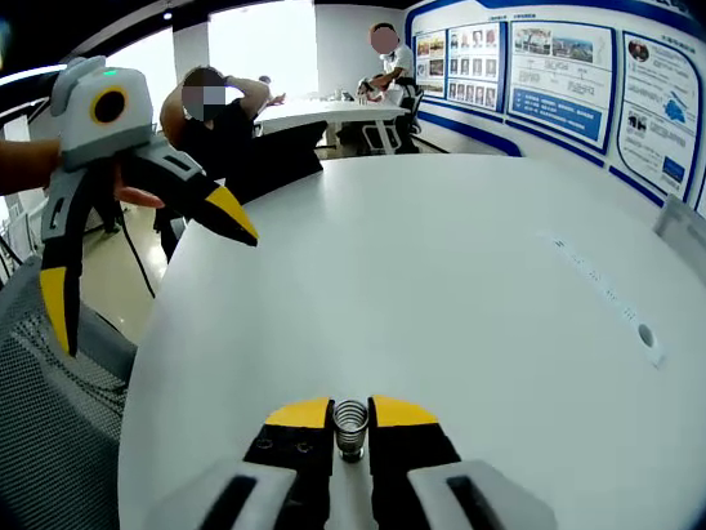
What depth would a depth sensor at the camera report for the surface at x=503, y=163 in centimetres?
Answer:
69
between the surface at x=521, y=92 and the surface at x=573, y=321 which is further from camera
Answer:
surface at x=521, y=92
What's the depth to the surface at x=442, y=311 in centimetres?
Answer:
26
